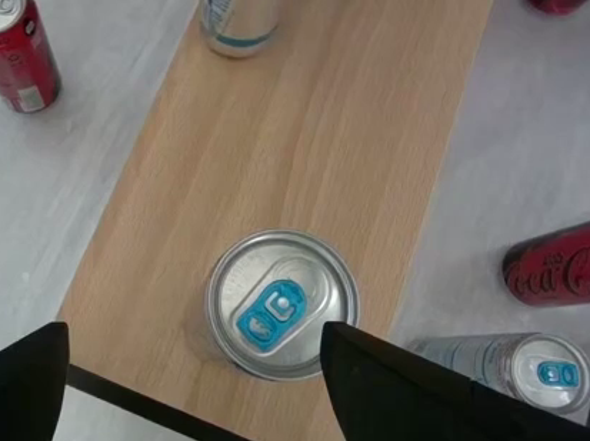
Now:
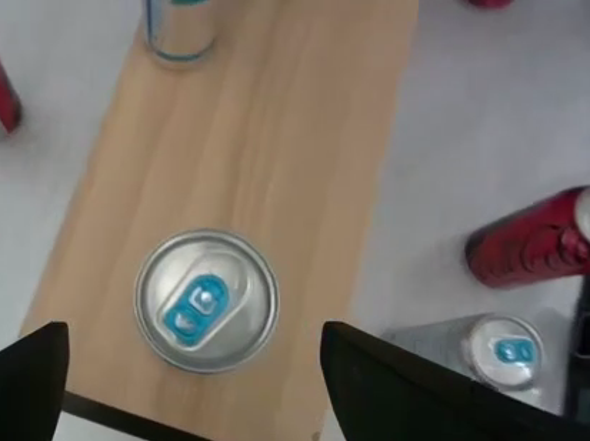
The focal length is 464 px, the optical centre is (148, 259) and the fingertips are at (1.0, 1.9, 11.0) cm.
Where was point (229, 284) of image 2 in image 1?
[306, 291]
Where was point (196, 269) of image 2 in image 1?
[274, 272]
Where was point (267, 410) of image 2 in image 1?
[302, 412]
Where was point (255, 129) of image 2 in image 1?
[310, 126]
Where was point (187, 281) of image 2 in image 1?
[264, 284]
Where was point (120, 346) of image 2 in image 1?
[159, 335]
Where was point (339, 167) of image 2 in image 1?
[394, 172]
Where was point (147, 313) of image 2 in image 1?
[221, 313]
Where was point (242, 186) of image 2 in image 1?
[293, 184]
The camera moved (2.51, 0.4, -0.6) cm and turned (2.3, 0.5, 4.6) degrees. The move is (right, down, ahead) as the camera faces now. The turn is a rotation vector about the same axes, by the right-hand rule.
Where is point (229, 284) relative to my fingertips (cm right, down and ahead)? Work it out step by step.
In image 1: (306, 291)
Lens distortion: small
Without the rotation = (306, 291) rotated by (-2.3, -0.5, -4.6) degrees = (305, 297)
Shift in x = 305 - 229 = 76 px
Pixels from centre = 305 - 148 = 157 px
Depth = (focal length * move right - pixels from centre * move ahead) / shift = (464 * 2.51 - 157 * (-0.6)) / 76 = (1164.64 - (-94.2)) / 76 = 1258.84 / 76 = 16.6 cm
Right of the camera = (x - centre x) * depth / focal length = (229 - 148) * 16.6 / 464 = 2.9 cm
Down from the camera = (y - centre y) * depth / focal length = (284 - 259) * 16.6 / 464 = 0.9 cm
Offset = (right, down, depth) - fingertips = (2.9, 0.9, 16.6) - (1.0, 1.9, 11.0) = (1.9, -1.0, 5.6) cm
Is that point where the fingertips would close? no
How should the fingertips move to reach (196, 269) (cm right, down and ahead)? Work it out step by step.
In image 1: (274, 272)
Lens distortion: small
Without the rotation = (274, 272) rotated by (-2.3, -0.5, -4.6) degrees = (271, 281)
Shift in x = 271 - 196 = 75 px
Pixels from centre = 271 - 148 = 123 px
Depth = (focal length * move right - pixels from centre * move ahead) / shift = (464 * 2.51 - 123 * (-0.6)) / 75 = (1164.64 - (-73.8)) / 75 = 1238.44 / 75 = 16.5 cm
Right of the camera = (x - centre x) * depth / focal length = (196 - 148) * 16.5 / 464 = 1.7 cm
Down from the camera = (y - centre y) * depth / focal length = (269 - 259) * 16.5 / 464 = 0.4 cm
Offset = (right, down, depth) - fingertips = (1.7, 0.4, 16.5) - (1.0, 1.9, 11.0) = (0.7, -1.5, 5.5) cm
Is that point where the fingertips would close? no
